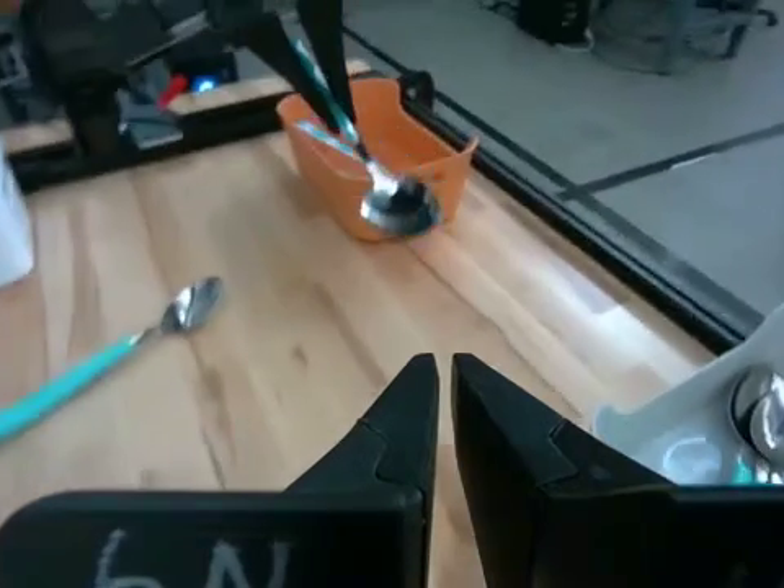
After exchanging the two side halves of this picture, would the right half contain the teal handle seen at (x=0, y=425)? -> yes
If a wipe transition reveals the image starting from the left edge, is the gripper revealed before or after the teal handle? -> after
